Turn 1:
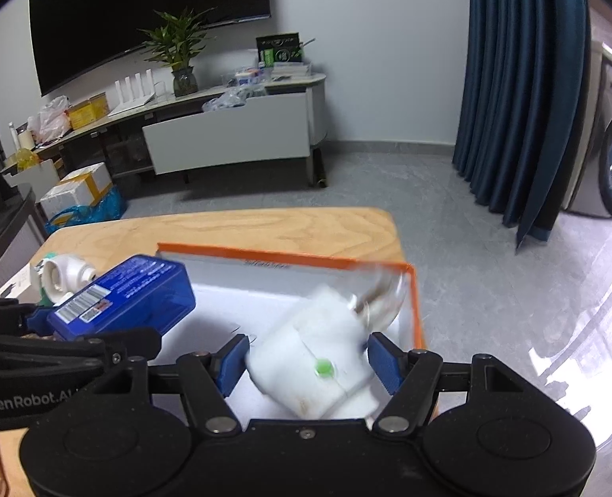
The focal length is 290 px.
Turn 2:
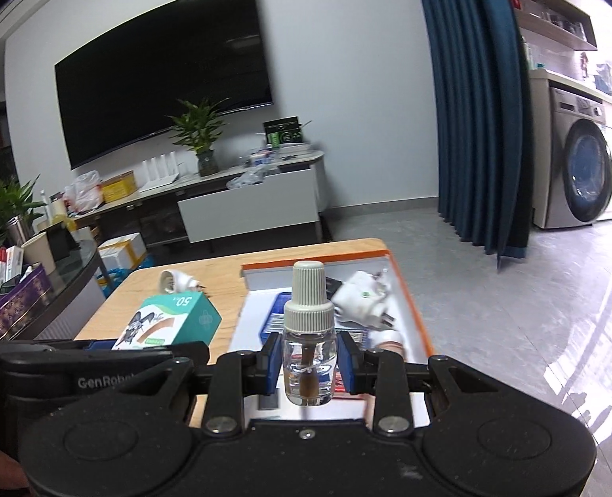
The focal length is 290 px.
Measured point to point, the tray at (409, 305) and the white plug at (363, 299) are 5.5 centimetres apart.
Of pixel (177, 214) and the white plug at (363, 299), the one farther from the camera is pixel (177, 214).
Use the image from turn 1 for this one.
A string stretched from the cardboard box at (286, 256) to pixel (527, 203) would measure 96.0 centimetres.
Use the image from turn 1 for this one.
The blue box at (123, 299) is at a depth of 13.0 centimetres.
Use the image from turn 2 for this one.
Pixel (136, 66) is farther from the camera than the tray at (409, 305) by 93.4 centimetres.
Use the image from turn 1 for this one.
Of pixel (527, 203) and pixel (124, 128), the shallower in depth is pixel (527, 203).
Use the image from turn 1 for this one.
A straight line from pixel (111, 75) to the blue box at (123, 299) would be 163.8 centimetres long.
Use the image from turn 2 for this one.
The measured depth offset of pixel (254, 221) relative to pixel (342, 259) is 84.4 centimetres.
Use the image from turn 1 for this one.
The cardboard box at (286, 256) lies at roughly 23.0 centimetres from the camera.
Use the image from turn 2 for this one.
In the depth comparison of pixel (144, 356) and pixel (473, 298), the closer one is pixel (144, 356).
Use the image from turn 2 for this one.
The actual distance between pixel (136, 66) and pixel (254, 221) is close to 120.9 centimetres.
